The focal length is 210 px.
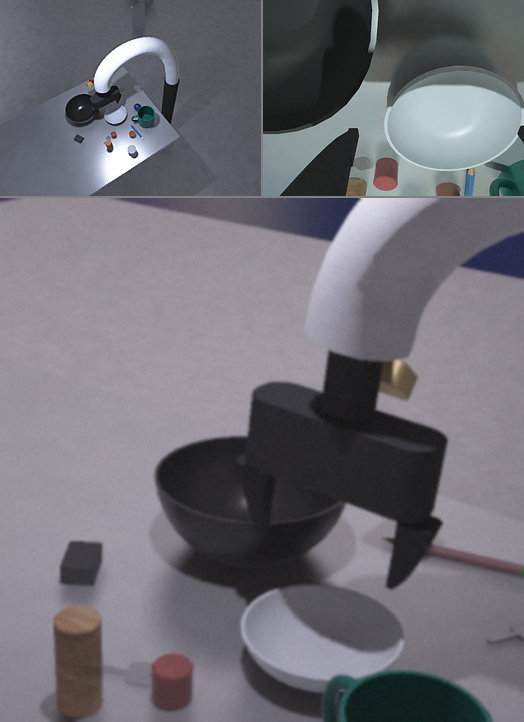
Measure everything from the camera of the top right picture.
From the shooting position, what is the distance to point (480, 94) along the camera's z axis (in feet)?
0.667

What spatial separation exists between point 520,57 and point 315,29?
0.178 meters

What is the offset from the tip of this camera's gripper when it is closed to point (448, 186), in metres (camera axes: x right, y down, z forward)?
(0.046, 0.099, 0.146)

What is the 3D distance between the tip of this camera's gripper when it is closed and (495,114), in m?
0.095

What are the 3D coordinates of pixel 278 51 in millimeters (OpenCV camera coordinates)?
(-100, -40, 183)

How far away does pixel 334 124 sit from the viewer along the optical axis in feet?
0.797

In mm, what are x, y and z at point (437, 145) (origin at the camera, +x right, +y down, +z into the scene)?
(49, 54, 236)

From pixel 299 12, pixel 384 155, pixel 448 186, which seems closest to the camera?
pixel 299 12

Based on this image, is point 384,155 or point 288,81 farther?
point 384,155

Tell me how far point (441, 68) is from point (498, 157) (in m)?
0.165

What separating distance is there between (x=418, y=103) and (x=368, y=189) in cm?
17.7

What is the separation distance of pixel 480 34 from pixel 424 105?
8.4 centimetres

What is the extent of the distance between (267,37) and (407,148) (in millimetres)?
168

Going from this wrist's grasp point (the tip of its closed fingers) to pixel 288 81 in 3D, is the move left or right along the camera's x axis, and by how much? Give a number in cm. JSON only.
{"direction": "left", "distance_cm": 11.9}

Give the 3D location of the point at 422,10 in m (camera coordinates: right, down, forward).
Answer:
(0.023, -0.069, 0.168)

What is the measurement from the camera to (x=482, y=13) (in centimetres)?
16.6

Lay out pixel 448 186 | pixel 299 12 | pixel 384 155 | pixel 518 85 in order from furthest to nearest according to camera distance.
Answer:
1. pixel 448 186
2. pixel 384 155
3. pixel 518 85
4. pixel 299 12

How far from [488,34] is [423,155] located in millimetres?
137

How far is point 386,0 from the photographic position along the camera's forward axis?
0.541ft

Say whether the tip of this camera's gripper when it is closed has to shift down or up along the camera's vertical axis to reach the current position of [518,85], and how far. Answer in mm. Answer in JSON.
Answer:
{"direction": "up", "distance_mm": 35}

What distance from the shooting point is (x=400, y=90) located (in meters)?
0.172

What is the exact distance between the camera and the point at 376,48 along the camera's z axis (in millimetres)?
187

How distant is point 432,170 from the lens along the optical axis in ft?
0.925

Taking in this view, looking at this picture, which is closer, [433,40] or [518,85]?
[433,40]

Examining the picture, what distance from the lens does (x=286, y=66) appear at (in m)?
0.182

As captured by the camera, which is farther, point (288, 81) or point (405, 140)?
point (405, 140)

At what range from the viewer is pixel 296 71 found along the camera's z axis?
7.07 inches
